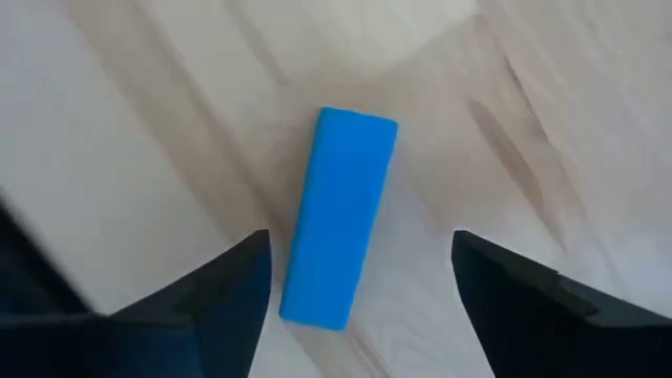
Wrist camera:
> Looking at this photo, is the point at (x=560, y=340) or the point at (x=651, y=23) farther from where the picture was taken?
point at (x=651, y=23)
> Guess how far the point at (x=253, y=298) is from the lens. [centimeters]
7.8
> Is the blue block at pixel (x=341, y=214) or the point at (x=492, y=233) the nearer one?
blue block at pixel (x=341, y=214)
